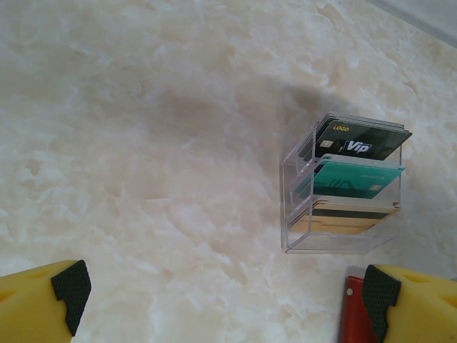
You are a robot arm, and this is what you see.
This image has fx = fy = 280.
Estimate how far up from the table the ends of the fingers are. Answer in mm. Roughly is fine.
171 mm
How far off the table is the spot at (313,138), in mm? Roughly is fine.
58 mm
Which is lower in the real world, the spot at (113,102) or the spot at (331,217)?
the spot at (113,102)
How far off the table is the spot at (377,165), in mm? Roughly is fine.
68 mm
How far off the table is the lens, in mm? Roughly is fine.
266 mm
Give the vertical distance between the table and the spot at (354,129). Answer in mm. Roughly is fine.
74 mm
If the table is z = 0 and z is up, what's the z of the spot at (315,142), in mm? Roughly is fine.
59 mm
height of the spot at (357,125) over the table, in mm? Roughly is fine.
78 mm
